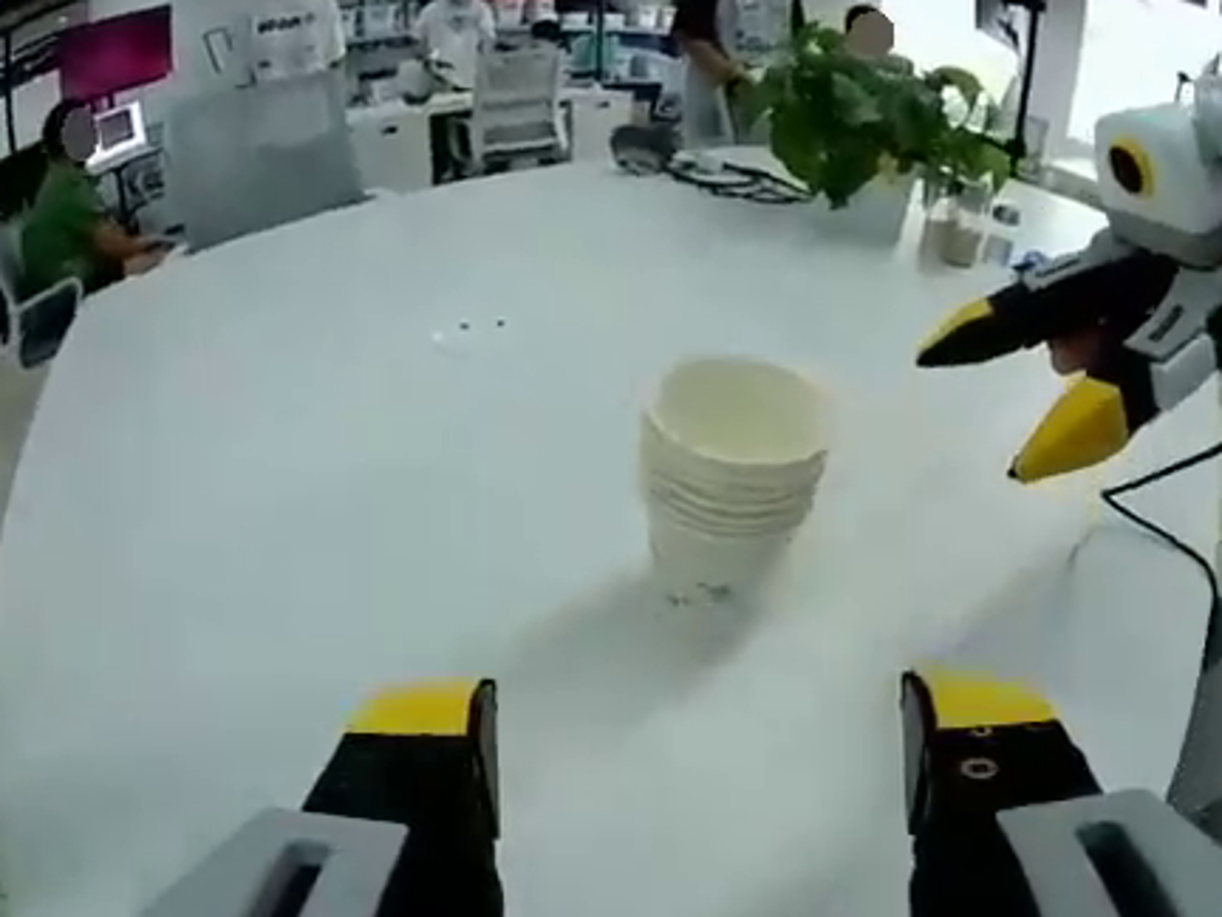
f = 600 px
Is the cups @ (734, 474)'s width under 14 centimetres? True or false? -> true
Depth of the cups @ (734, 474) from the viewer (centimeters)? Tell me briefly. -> Somewhere near 20.5 centimetres.
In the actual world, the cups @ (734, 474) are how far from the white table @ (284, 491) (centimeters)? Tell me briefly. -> Straight line: 30.4 centimetres.
